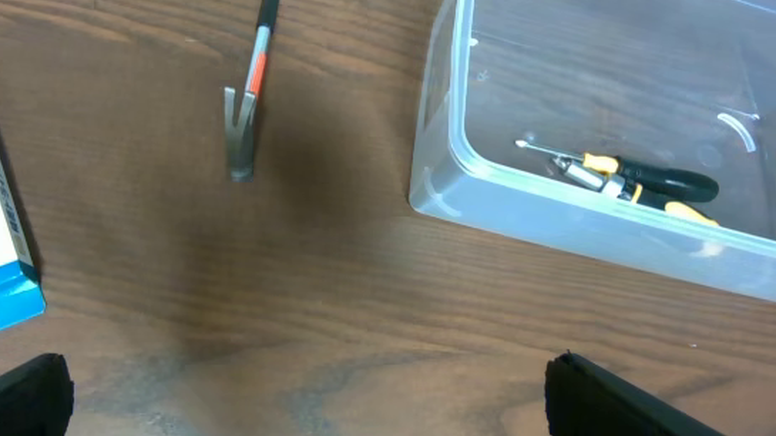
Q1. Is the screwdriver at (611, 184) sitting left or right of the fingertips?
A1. right

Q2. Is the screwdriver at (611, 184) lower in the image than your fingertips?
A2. no

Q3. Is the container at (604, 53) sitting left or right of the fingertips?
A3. right

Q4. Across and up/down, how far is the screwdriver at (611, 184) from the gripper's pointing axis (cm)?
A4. right: 20.1, down: 5.2

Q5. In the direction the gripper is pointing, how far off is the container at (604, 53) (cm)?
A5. 32.3

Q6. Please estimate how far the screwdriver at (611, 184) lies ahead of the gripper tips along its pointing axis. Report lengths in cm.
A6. 22.6

